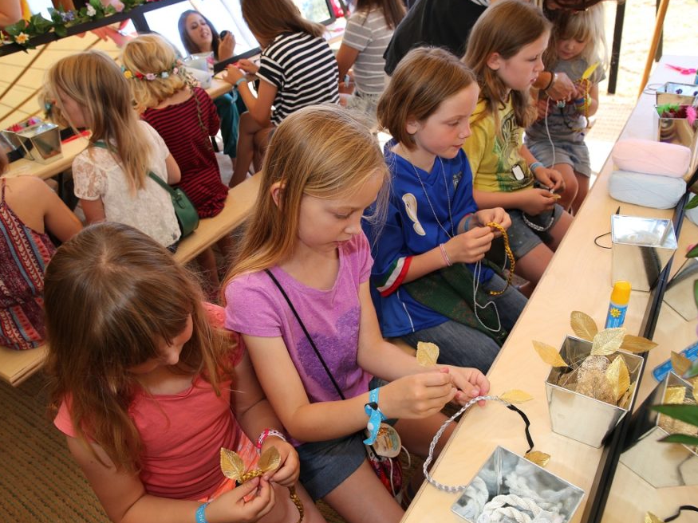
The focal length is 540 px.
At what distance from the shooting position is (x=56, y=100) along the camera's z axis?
2163mm

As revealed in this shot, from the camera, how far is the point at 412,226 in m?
1.76

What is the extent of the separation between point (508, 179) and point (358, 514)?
4.70 feet

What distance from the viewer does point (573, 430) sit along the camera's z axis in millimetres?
1035

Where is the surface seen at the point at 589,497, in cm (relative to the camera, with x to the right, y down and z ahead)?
(41, 40, 93)

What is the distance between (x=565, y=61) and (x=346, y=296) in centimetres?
201

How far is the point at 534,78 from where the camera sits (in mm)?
2095

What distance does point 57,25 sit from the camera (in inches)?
106

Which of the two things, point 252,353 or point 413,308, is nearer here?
point 252,353

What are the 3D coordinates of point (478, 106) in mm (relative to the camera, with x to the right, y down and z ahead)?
(486, -584, 2031)

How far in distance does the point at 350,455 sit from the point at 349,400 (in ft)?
0.72

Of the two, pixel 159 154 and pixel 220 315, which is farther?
pixel 159 154

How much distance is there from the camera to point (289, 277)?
130cm

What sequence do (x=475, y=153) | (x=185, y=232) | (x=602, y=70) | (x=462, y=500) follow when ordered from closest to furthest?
(x=462, y=500) < (x=475, y=153) < (x=185, y=232) < (x=602, y=70)

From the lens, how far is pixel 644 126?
2.32 metres

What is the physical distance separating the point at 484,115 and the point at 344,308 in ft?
3.48

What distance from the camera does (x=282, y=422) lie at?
129 cm

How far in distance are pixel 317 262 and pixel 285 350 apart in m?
0.24

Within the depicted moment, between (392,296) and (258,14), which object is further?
(258,14)

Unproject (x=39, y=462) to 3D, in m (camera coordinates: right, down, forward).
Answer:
(-1.25, 0.81, 2.13)

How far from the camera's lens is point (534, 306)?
55.2 inches

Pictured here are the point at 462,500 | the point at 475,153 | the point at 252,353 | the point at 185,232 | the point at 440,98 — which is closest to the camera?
the point at 462,500

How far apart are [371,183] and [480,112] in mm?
1000
